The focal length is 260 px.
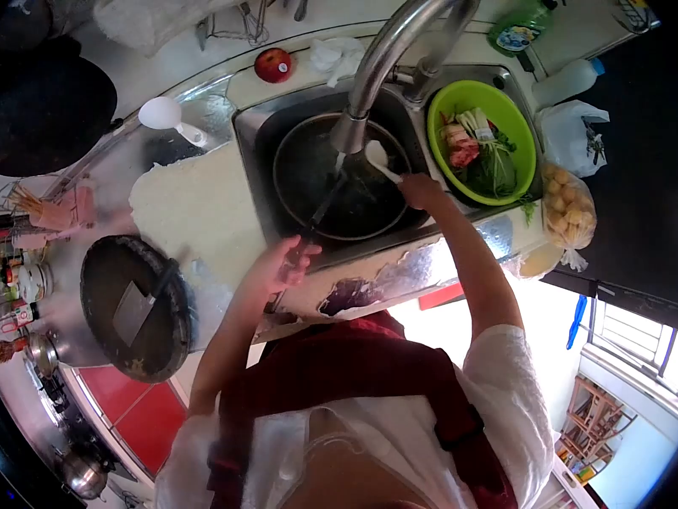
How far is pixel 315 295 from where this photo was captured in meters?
0.507

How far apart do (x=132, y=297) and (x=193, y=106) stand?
1.492ft

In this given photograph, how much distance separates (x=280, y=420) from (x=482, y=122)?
2.330 ft

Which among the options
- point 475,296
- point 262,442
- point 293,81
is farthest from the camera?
point 293,81

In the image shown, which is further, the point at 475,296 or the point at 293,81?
the point at 293,81

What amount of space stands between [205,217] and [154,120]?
0.768 ft

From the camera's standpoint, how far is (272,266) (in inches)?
16.27

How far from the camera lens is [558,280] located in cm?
63.9

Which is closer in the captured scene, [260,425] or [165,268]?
[260,425]

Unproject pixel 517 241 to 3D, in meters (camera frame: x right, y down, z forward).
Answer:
(0.417, -0.027, 0.505)

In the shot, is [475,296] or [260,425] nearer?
[260,425]

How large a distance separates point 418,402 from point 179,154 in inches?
23.84

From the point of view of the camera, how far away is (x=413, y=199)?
0.471 metres

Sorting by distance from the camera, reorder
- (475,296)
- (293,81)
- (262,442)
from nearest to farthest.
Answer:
(262,442) < (475,296) < (293,81)

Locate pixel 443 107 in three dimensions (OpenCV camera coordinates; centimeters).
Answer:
(26.7, -36.6, 54.3)

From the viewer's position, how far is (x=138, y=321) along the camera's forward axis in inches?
17.77

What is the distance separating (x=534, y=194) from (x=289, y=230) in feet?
2.023

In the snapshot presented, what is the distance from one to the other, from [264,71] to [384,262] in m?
0.444

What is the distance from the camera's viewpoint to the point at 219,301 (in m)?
0.508

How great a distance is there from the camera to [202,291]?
19.80 inches

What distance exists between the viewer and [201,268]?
50.0 centimetres

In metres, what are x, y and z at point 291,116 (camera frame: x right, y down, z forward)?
(-0.111, -0.331, 0.558)

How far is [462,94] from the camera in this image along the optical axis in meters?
0.537
